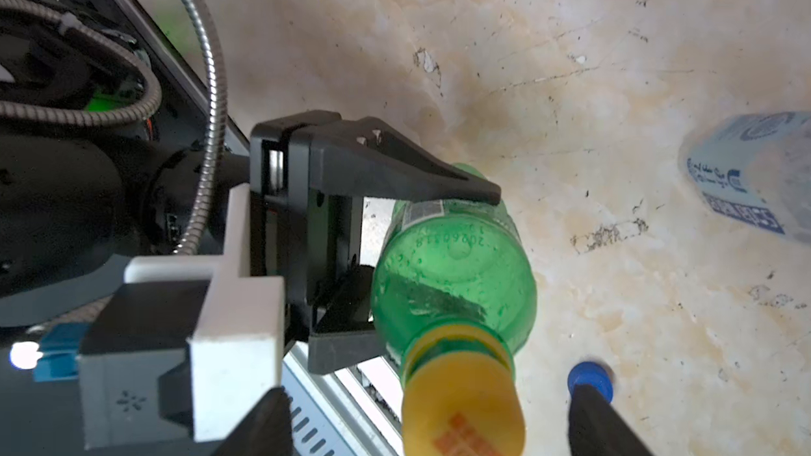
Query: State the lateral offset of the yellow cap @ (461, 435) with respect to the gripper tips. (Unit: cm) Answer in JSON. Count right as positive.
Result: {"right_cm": 0.6}
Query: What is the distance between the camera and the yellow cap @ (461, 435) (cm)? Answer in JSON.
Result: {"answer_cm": 9.0}
